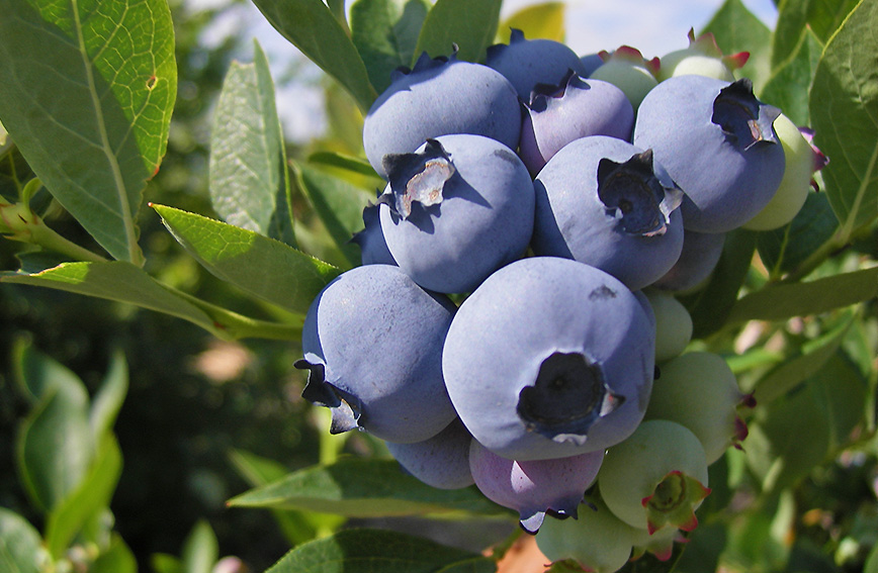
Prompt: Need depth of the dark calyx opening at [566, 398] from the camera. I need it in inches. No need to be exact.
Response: Roughly 3 in.

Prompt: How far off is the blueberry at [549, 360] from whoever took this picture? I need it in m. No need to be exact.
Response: Roughly 0.07 m.

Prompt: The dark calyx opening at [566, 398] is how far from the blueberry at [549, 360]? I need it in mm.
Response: Roughly 4 mm.

